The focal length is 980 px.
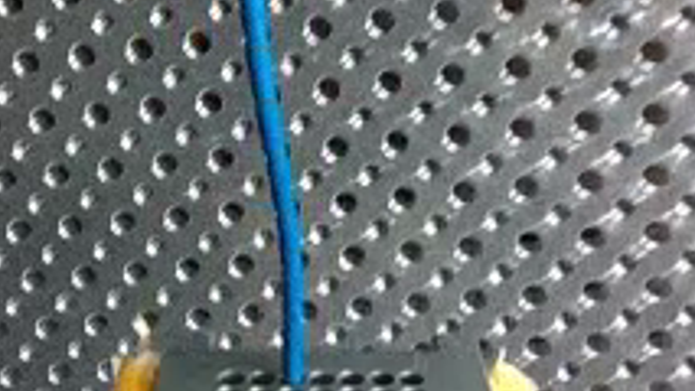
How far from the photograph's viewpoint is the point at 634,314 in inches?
13.34

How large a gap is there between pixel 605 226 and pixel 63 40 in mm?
189

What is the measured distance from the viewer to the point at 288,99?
32.3 cm

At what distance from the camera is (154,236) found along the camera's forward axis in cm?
34.6

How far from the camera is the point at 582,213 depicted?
325 millimetres

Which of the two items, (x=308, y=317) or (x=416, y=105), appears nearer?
(x=416, y=105)

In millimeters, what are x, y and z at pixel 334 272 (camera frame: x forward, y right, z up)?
(343, -5, -27)

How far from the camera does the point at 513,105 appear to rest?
12.43 inches

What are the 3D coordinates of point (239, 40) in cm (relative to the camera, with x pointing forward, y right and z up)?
(31.8, -3.5, 5.0)

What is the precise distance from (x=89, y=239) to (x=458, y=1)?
153mm

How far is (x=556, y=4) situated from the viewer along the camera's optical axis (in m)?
0.304

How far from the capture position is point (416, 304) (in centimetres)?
34.8

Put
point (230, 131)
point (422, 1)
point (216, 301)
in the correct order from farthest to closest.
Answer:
1. point (216, 301)
2. point (230, 131)
3. point (422, 1)

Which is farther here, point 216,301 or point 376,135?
point 216,301

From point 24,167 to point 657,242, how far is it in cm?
21.7

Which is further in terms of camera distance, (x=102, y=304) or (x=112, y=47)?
(x=102, y=304)

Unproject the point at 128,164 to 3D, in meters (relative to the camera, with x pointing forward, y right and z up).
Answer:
(0.337, -0.075, 0.011)

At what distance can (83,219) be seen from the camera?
34.6 cm

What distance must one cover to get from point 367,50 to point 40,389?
0.606 ft

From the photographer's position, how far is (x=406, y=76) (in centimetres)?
31.7

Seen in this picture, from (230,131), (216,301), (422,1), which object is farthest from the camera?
(216,301)

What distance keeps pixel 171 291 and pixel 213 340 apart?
24mm

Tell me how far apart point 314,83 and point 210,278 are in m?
0.082
